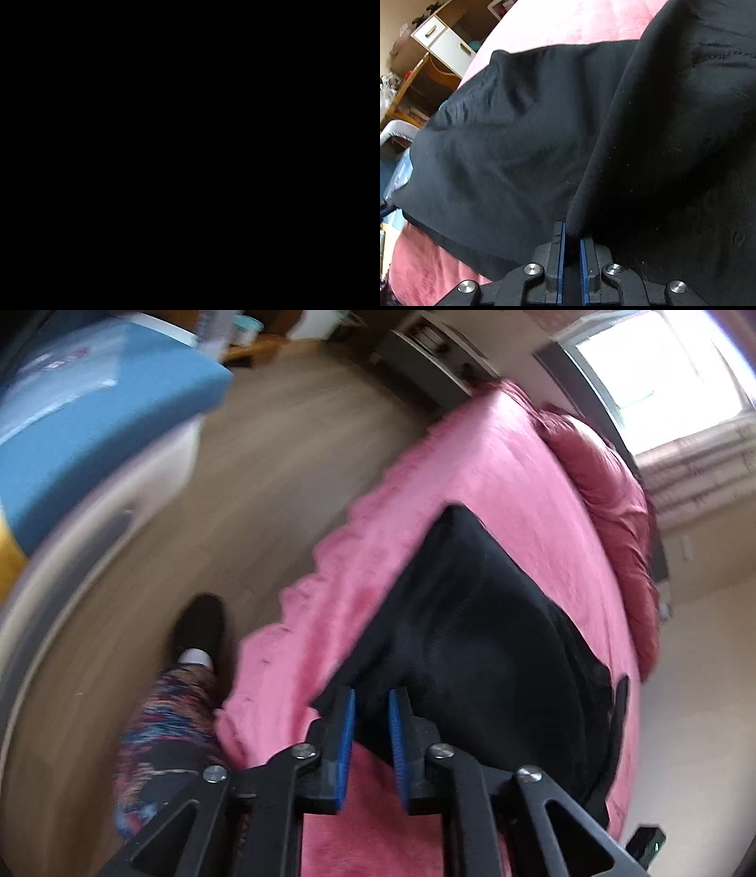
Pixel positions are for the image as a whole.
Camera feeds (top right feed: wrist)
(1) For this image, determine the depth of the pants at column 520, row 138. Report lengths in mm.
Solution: 177 mm
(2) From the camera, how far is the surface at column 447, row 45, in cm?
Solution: 122.8 cm
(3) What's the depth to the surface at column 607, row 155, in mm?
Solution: 112 mm
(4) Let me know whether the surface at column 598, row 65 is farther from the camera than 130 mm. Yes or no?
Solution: yes
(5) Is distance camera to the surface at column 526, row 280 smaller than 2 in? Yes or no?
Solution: no
